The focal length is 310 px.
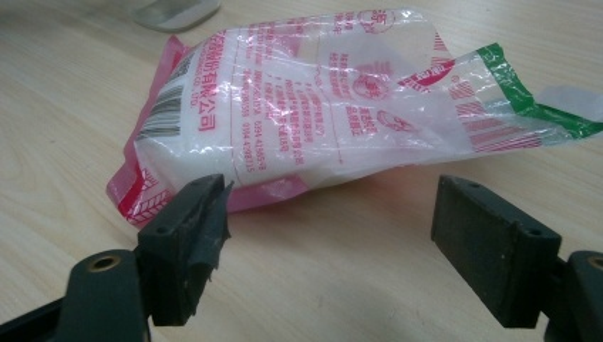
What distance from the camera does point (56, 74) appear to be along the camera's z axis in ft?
0.785

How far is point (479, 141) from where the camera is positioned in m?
0.121

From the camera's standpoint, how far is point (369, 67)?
0.163 m

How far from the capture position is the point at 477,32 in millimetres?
264

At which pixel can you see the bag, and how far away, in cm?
[320, 100], 13.8 cm

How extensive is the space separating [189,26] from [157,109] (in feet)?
0.536

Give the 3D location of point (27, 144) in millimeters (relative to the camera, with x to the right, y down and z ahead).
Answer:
(-173, -16, 194)

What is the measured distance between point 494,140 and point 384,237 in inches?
2.52

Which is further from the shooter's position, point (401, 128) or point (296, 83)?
point (296, 83)

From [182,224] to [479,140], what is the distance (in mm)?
114

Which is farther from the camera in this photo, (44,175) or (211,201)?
(44,175)

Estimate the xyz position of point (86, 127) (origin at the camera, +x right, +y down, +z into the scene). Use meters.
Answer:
(-0.141, -0.028, 0.202)

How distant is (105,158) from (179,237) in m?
0.151

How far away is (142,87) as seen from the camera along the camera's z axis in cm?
22.6

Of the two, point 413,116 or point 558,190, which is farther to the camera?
point 558,190

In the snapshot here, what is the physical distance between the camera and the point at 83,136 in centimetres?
19.7

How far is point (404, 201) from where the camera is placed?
162 mm

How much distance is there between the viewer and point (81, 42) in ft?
0.877
